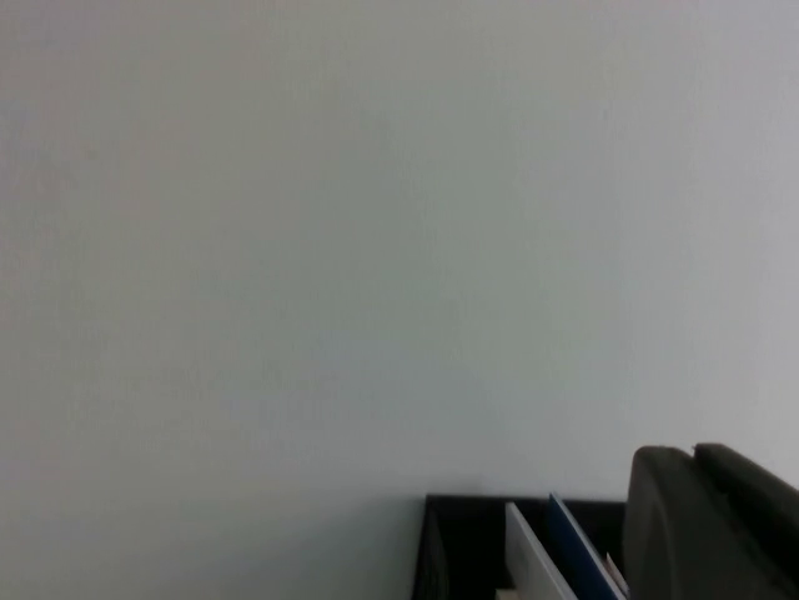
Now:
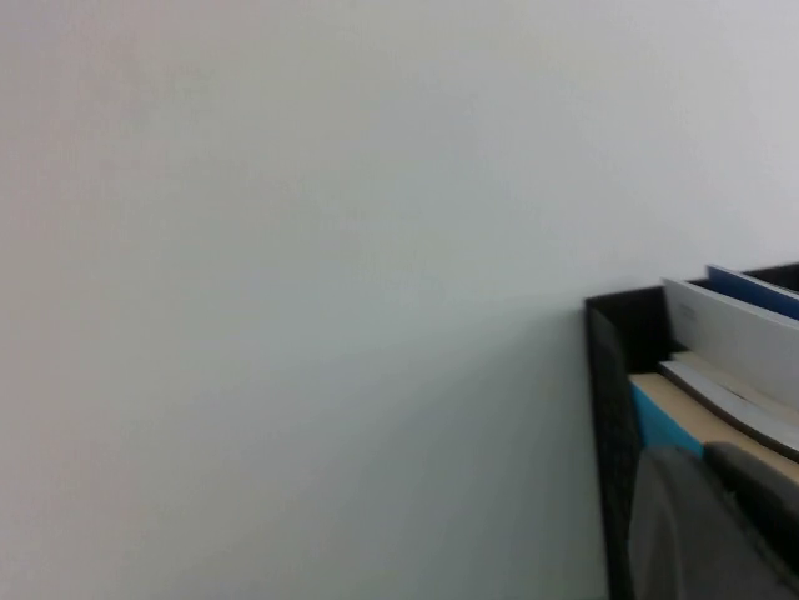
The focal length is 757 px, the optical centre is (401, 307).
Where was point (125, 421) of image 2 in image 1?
out of view
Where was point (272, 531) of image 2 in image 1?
out of view
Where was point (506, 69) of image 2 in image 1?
[400, 272]
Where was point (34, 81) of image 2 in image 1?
out of view
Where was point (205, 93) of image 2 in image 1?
[66, 219]
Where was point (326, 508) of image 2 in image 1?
out of view
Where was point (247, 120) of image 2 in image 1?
[108, 259]
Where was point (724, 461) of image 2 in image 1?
on the gripper
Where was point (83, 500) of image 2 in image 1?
out of view
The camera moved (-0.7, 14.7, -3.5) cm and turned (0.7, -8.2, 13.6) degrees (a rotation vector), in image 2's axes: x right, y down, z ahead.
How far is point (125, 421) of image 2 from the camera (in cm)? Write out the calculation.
Match in image 1: out of view, so can't triangulate
Estimated depth: about 56.4 cm
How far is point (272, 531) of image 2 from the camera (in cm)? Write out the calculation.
Match in image 1: out of view, so can't triangulate
Estimated depth: about 57.8 cm
